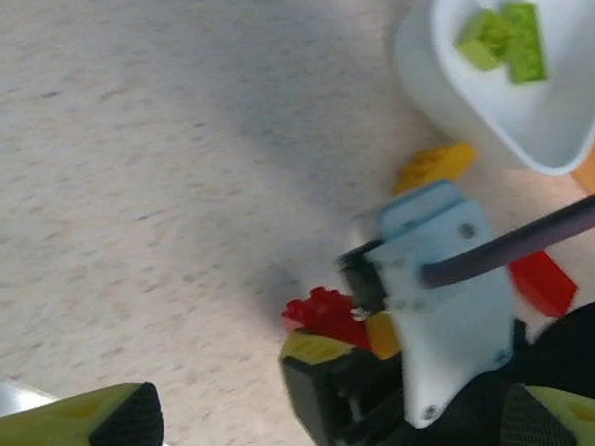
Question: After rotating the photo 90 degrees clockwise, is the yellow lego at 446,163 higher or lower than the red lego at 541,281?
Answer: Higher.

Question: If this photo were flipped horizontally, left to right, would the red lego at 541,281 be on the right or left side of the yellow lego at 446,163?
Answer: Left.

